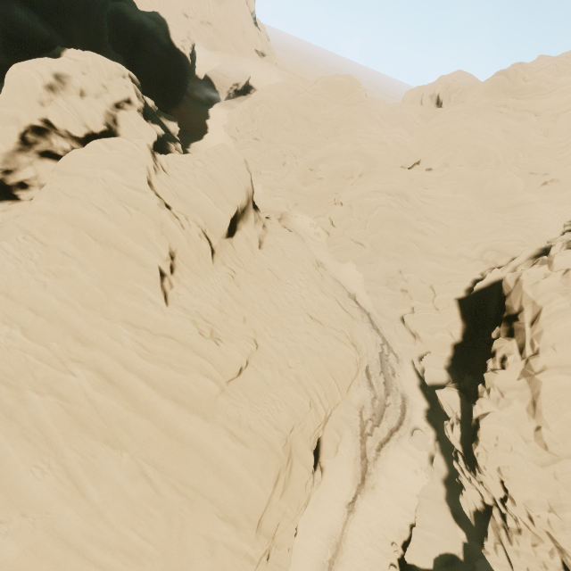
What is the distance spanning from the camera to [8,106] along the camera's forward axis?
81.1 feet

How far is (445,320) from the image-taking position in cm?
2642

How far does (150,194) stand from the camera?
52.0ft

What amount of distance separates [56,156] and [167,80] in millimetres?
30834

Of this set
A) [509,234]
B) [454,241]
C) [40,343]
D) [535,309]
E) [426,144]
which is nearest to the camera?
[40,343]

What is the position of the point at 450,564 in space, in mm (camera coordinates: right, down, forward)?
(10910, 18478, 18922)

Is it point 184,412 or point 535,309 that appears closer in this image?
point 184,412

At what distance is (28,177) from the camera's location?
26.6 m

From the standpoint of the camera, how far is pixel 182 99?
54000 millimetres

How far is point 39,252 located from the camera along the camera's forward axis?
14539mm

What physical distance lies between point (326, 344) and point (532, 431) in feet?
38.9

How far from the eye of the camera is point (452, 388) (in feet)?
69.2

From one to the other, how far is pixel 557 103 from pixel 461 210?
21406mm

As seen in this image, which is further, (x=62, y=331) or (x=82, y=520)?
(x=62, y=331)

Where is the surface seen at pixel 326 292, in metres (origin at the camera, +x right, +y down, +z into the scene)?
(3.24, 0.53, 22.80)

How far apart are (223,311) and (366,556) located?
19303mm

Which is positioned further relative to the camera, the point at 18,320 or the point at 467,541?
the point at 467,541

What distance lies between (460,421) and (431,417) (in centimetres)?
504

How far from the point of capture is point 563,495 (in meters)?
13.9

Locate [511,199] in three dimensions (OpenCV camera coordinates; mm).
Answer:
(24224, -9221, 30578)

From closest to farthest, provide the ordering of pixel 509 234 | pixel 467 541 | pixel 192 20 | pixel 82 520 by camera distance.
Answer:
1. pixel 82 520
2. pixel 467 541
3. pixel 509 234
4. pixel 192 20

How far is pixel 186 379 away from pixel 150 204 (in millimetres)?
9457

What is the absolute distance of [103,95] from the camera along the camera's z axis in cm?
2812
